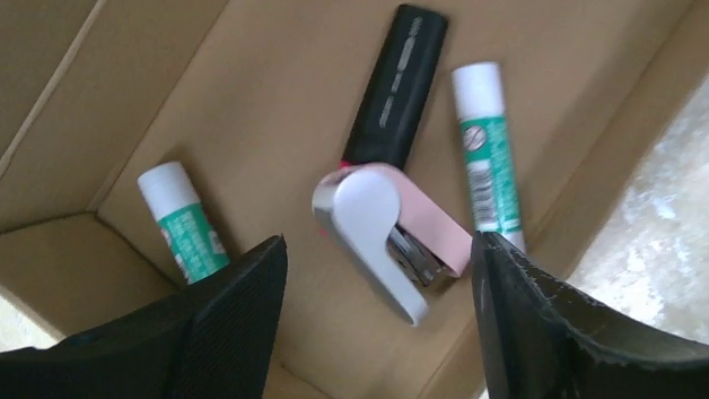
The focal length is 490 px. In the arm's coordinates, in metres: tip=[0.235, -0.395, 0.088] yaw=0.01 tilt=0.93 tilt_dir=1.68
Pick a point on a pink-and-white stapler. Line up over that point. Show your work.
Pink-and-white stapler: at (405, 241)
Spot straight below the gripper: (408, 229)
Offset right in the picture ~ -0.001 m
Offset up in the picture ~ -0.005 m
Picture right, in the arm's axes = (cos(yaw), sin(yaw)) = (cos(0.01), sin(0.01)) = (1.000, 0.010)
Picture up, in the arm's axes = (-sin(yaw), cos(yaw)) = (-0.010, 1.000)
Move = offset right * picture right + offset up * picture up = -0.001 * (1.000, 0.010) + (-0.005) * (-0.010, 1.000) = (-0.001, -0.005) m
Target = tip + move = (0.235, -0.395) + (-0.001, -0.005) = (0.234, -0.400) m
Length of the move = sqrt((-0.001)**2 + (-0.005)**2) = 0.005 m
Already lined up (within 0.02 m)? 0.005 < 0.02, so yes
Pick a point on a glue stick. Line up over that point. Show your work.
Glue stick: at (173, 200)
Spot straight below the gripper: (408, 229)
Offset right in the picture ~ -0.105 m
Offset up in the picture ~ 0.011 m
Picture right, in the arm's axes = (cos(yaw), sin(yaw)) = (cos(0.01), sin(0.01)) = (1.000, 0.010)
Picture up, in the arm's axes = (-sin(yaw), cos(yaw)) = (-0.010, 1.000)
Move = offset right * picture right + offset up * picture up = -0.105 * (1.000, 0.010) + 0.011 * (-0.010, 1.000) = (-0.105, 0.010) m
Target = tip + move = (0.235, -0.395) + (-0.105, 0.010) = (0.130, -0.385) m
Length of the move = sqrt((-0.105)**2 + 0.010**2) = 0.105 m
Already lined up (within 0.02 m)? 0.105 >= 0.02, so no
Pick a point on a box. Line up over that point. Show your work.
Box: at (159, 17)
Spot straight below the gripper: (408, 229)
Offset right in the picture ~ -0.105 m
Offset up in the picture ~ 0.088 m
Picture right, in the arm's axes = (cos(yaw), sin(yaw)) = (cos(0.01), sin(0.01)) = (1.000, 0.010)
Picture up, in the arm's axes = (-sin(yaw), cos(yaw)) = (-0.010, 1.000)
Move = offset right * picture right + offset up * picture up = -0.105 * (1.000, 0.010) + 0.088 * (-0.010, 1.000) = (-0.106, 0.087) m
Target = tip + move = (0.235, -0.395) + (-0.106, 0.087) = (0.129, -0.308) m
Length of the move = sqrt((-0.106)**2 + 0.087**2) = 0.137 m
Already lined up (within 0.02 m)? 0.137 >= 0.02, so no
